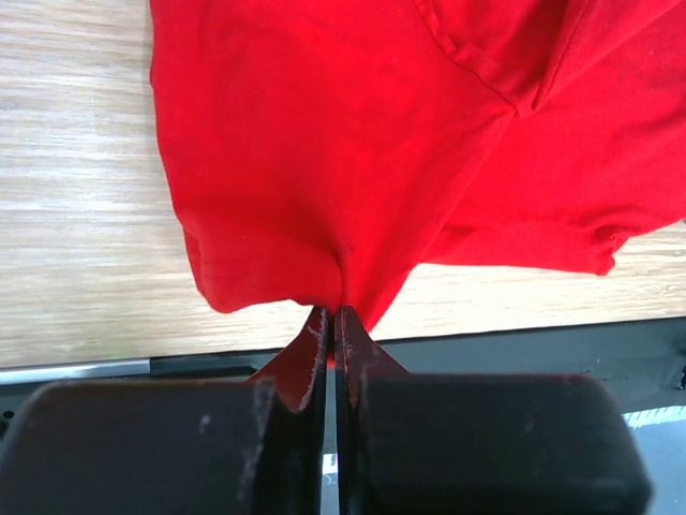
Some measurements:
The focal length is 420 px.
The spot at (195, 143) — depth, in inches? About 8.5 inches from the camera.
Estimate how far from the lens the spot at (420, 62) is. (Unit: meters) 0.226 meters, roughly.
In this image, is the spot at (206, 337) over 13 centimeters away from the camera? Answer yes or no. Yes
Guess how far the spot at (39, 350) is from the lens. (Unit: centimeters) 25.0 centimeters.
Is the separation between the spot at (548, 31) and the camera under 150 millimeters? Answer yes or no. No
